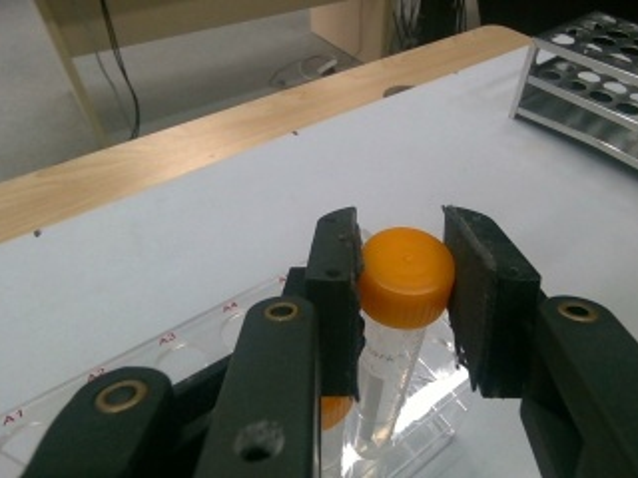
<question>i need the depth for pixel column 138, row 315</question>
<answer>25.1 cm.</answer>
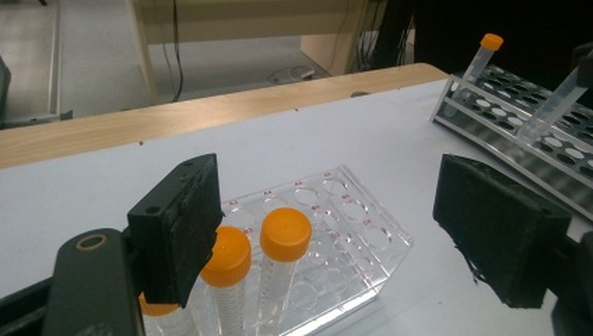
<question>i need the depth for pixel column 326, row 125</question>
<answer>40.3 cm.</answer>
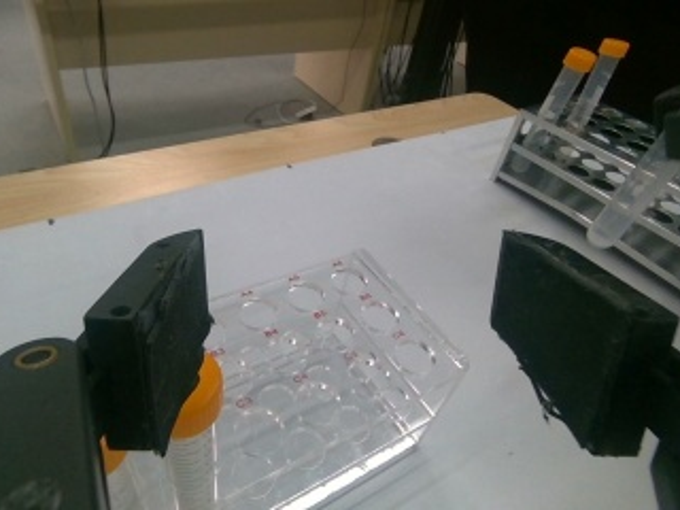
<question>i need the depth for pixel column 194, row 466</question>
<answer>12.8 cm.</answer>
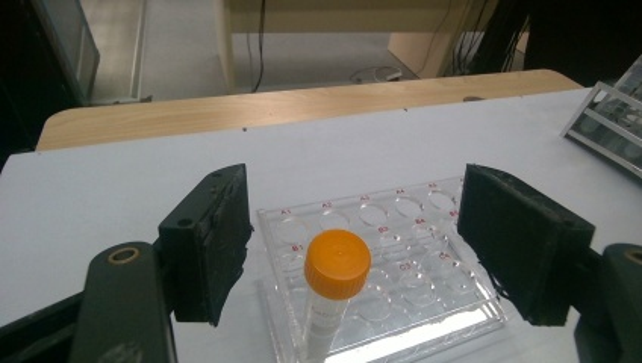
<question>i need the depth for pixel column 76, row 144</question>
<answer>33.0 cm.</answer>
